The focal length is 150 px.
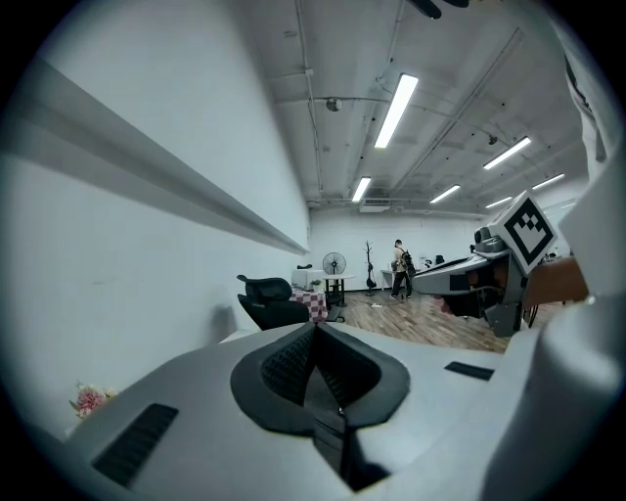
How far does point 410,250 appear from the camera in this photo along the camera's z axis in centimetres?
473.3

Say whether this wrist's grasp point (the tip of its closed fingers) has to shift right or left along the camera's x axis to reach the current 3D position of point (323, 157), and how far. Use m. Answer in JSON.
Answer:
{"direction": "right", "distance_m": 0.197}

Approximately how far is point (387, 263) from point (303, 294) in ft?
12.977

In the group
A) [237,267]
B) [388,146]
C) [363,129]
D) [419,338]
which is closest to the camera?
[237,267]

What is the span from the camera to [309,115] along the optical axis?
5.508ft

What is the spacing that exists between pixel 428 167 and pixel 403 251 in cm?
248.3

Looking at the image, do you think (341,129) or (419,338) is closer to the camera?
(419,338)

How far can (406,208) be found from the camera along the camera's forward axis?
15.304ft

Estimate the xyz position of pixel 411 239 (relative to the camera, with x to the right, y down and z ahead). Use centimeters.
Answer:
(354.7, -42.5, 478.8)

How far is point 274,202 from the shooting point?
4.902 feet

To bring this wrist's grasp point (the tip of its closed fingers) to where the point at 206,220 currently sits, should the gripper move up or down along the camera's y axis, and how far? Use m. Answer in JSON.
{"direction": "up", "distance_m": 0.225}

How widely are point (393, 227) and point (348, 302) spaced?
125.10 inches

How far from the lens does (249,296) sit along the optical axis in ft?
2.442

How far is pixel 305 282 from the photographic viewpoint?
1.951 m

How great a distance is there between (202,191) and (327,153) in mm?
2830

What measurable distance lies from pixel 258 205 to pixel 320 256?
3.849 metres

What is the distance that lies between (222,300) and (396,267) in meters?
4.363

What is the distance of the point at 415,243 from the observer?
15.617 feet

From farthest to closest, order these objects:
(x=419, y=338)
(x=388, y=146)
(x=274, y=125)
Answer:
(x=388, y=146) → (x=419, y=338) → (x=274, y=125)

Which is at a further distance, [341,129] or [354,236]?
[354,236]

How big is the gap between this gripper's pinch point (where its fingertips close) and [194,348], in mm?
854

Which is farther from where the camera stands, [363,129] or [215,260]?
[363,129]

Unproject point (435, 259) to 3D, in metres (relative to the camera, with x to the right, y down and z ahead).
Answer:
(4.597, 0.335, 4.630)

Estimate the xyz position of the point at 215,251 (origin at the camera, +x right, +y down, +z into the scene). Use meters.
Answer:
(-0.589, 0.006, 0.795)

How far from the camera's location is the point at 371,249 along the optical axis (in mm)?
4807

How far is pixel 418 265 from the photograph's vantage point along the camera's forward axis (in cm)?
466.0

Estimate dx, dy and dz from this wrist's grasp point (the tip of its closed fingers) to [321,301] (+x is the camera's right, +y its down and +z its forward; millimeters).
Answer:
(88, 578, 1658)
